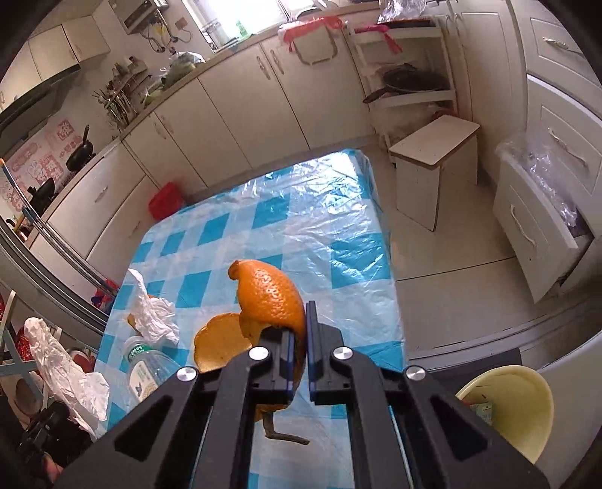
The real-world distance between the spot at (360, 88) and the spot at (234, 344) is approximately 44.4 in.
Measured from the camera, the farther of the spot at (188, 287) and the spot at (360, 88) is the spot at (360, 88).
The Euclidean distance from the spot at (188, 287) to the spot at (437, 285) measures 23.9 in.
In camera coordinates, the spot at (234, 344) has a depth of 7.5 in.
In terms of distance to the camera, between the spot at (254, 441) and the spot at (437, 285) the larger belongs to the spot at (437, 285).
